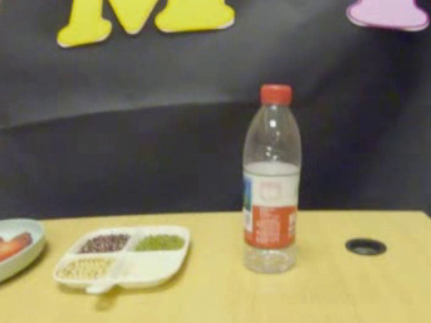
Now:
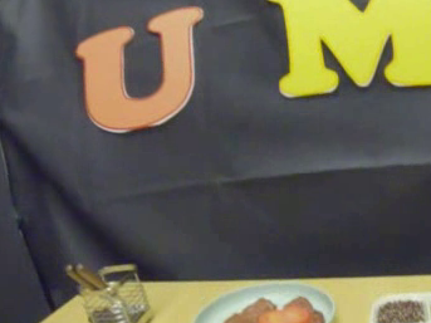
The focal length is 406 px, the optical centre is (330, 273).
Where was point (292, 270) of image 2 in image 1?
[47, 213]
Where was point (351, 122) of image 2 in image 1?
[116, 68]
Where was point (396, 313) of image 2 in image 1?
[98, 244]
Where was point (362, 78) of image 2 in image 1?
[133, 26]
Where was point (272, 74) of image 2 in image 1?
[54, 27]
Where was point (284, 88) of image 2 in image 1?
[61, 39]
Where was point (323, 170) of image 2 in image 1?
[81, 115]
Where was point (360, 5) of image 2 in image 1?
out of view
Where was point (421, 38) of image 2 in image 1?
out of view
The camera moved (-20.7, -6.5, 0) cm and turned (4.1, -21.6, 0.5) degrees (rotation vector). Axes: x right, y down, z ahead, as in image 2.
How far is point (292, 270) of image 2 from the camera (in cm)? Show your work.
Match in image 1: (47, 213)
Lens distortion: too large to triangulate
Depth ≈ 86.8 cm
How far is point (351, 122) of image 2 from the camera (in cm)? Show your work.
Match in image 1: (116, 68)
Lens distortion: too large to triangulate
Depth ≈ 73.9 cm
